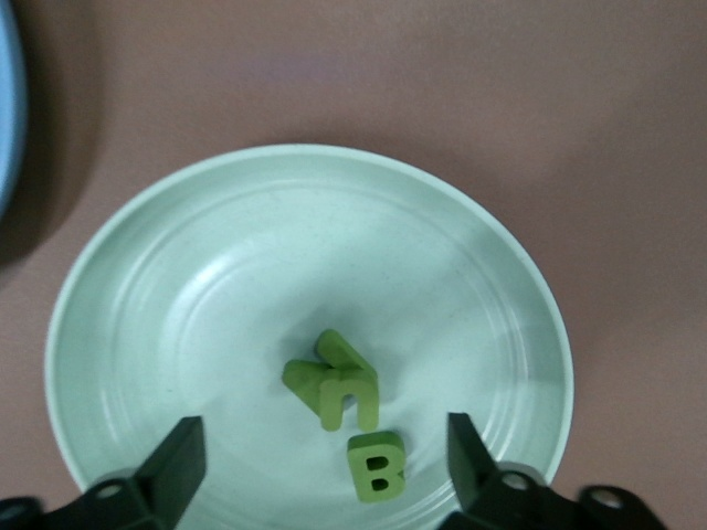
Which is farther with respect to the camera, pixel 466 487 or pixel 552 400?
pixel 552 400

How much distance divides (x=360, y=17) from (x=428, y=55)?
1.09 inches

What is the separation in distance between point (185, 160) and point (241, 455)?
0.131 meters

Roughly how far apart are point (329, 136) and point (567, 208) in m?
0.097

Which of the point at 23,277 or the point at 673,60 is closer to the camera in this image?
the point at 673,60

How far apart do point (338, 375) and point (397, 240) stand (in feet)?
0.189

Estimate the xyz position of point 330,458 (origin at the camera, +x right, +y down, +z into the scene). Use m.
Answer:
(-0.011, 0.087, 0.193)

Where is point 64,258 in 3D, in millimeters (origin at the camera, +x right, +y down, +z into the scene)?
(-122, -3, 177)

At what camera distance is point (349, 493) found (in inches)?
7.79

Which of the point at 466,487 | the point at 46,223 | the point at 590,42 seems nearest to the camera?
the point at 466,487

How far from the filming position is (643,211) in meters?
0.166

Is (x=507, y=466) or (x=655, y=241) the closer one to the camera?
(x=507, y=466)

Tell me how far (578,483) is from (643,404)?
0.156 feet

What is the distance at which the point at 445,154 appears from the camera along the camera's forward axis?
0.163m

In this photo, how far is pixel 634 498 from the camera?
0.096 m

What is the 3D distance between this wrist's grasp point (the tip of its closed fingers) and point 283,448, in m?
0.042

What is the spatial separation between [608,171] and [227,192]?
0.472ft

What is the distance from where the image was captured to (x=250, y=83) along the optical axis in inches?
6.25

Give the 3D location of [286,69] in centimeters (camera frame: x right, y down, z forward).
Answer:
(-2.6, -7.3, 15.7)

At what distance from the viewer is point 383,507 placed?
19.9 cm

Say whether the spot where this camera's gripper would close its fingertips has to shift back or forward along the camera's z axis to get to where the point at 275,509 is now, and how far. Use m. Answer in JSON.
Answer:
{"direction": "forward", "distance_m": 0.035}

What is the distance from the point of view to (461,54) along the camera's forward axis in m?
0.154

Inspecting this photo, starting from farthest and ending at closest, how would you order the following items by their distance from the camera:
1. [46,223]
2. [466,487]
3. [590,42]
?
1. [46,223]
2. [590,42]
3. [466,487]

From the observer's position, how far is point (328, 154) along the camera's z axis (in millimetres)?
135

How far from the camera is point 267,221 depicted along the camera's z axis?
163 millimetres

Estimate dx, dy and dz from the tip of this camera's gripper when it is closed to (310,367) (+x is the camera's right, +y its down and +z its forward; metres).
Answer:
(-0.007, -0.019, 0.009)

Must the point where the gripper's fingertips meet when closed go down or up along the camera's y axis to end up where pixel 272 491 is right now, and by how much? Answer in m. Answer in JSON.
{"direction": "down", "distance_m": 0.045}
